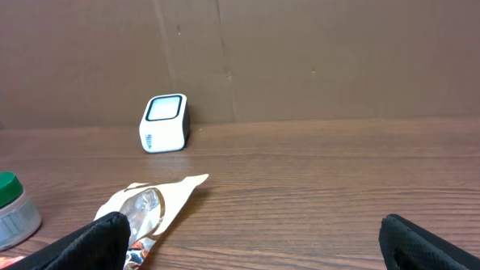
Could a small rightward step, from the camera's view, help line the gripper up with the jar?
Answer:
no
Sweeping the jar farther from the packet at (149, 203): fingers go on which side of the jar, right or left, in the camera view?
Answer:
right
